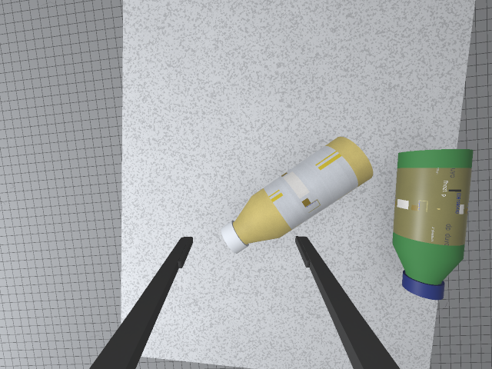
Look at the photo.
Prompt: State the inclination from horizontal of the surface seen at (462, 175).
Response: 10 degrees

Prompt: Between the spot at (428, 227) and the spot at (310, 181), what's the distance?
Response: 108 mm

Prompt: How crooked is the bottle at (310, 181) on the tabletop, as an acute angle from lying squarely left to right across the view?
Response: 35 degrees

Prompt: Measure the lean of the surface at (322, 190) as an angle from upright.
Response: 82 degrees

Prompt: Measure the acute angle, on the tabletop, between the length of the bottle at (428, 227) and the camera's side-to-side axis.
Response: 89 degrees

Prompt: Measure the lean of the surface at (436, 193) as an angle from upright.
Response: 60 degrees

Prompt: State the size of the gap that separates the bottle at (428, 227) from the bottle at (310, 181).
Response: 32 mm

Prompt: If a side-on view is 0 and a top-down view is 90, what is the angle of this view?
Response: 85 degrees

